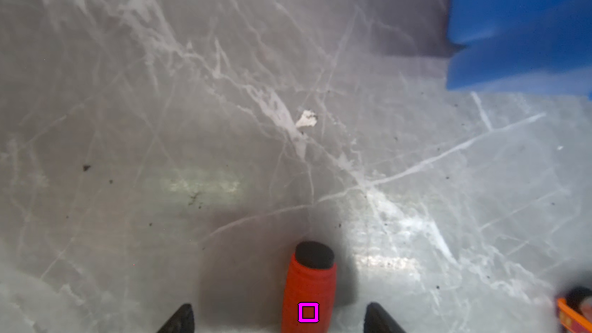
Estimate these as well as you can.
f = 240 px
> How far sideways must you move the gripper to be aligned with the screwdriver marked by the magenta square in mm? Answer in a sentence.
Compared with the fingertips, the screwdriver marked by the magenta square sits off to the side by 10 mm to the right.
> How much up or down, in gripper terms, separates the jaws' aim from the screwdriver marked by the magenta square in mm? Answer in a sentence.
In gripper coordinates, the vertical delta from the gripper's pointing axis to the screwdriver marked by the magenta square is 10 mm up.
